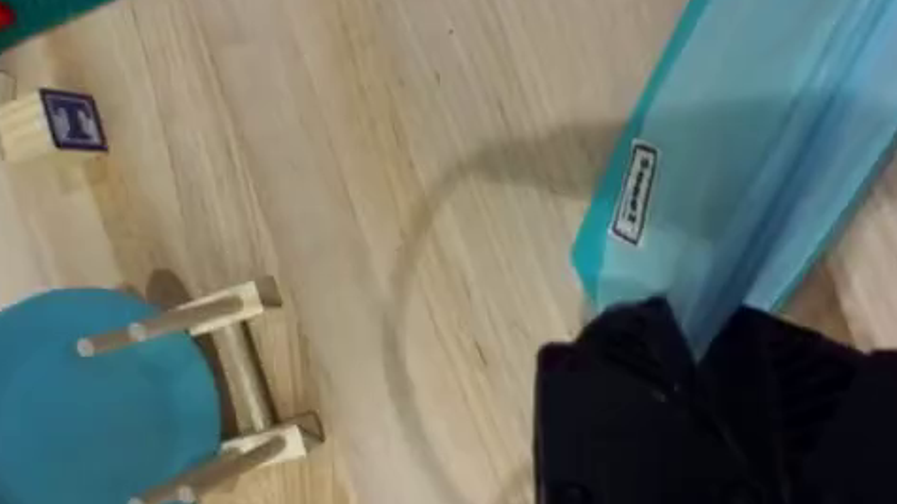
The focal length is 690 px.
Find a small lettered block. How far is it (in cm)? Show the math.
Pixel: (50, 125)
Edge pixels: (48, 89), (52, 155)
Size in pixels = √((52 − 48)² + (155 − 89)²) = 66 px
True size ≈ 3.1 cm
Depth = focal length × true size / size in pixels = 690 × 3.1 / 66 = 32.4 cm
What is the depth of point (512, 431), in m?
0.30
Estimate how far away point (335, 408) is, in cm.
32.3
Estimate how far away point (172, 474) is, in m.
0.30
